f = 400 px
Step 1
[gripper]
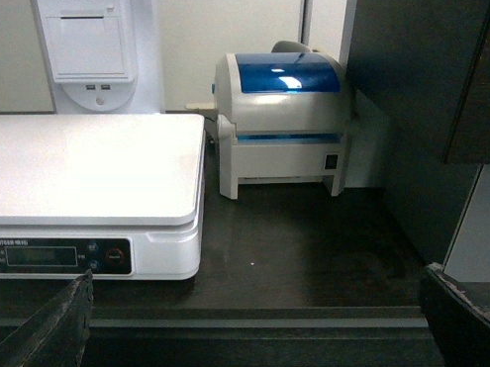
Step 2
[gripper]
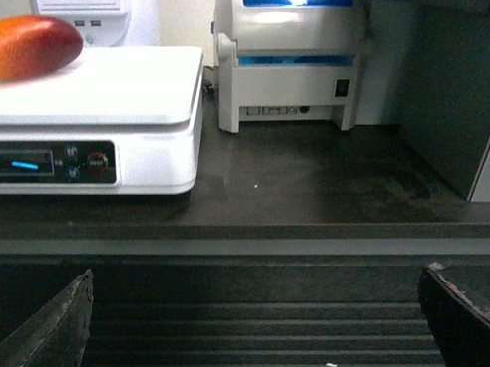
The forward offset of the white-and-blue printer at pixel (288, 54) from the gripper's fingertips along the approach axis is forty centimetres.
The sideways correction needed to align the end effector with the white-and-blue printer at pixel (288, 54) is seven centimetres right.
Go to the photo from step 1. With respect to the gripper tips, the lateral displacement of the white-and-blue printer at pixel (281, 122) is seven centimetres right.
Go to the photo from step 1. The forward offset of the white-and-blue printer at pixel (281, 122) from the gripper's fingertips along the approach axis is forty centimetres.
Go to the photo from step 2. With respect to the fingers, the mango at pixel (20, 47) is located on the left.
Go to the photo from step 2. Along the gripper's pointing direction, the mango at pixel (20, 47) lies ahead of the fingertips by thirty-one centimetres.
